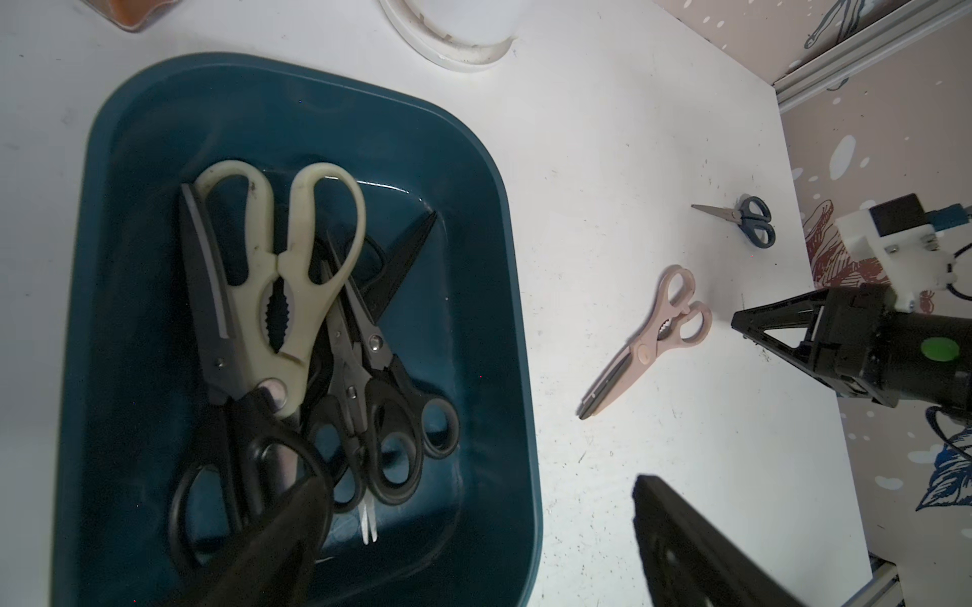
The dark teal storage box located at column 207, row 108 is at a depth of 14.5 cm.
To reach the dark teal storage box, the hand has to go left.
Going by the hand-eye camera, the hand must shift toward the dark teal storage box up.
